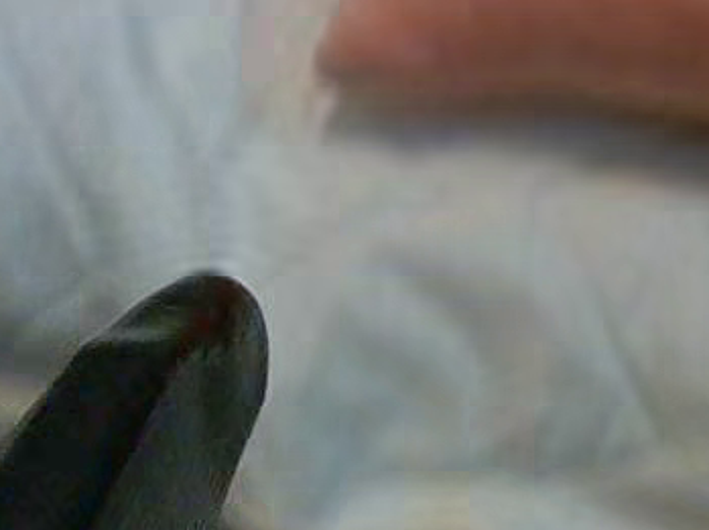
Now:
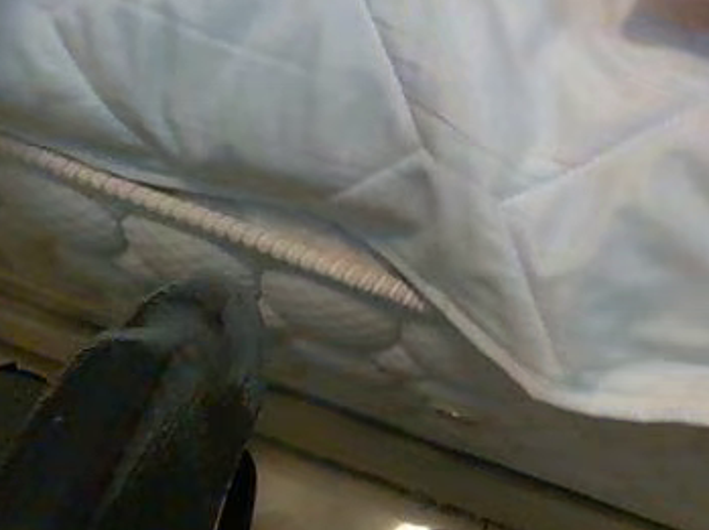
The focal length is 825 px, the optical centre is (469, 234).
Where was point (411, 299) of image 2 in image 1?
hidden
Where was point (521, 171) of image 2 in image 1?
hidden
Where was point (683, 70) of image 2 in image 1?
[387, 165]
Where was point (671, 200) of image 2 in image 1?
[384, 302]
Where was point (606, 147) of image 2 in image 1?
[311, 251]
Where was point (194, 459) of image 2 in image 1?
on the gripper
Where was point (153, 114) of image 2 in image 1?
out of view
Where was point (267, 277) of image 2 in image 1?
out of view
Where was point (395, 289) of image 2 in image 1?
hidden
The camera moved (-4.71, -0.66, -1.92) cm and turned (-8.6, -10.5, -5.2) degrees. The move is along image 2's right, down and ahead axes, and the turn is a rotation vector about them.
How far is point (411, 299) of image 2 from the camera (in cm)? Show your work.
Same point in image 1: hidden, so can't triangulate
Depth by eye: about 33.8 cm
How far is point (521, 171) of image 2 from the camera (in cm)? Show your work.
Same point in image 1: hidden, so can't triangulate
Depth by eye: about 28.6 cm
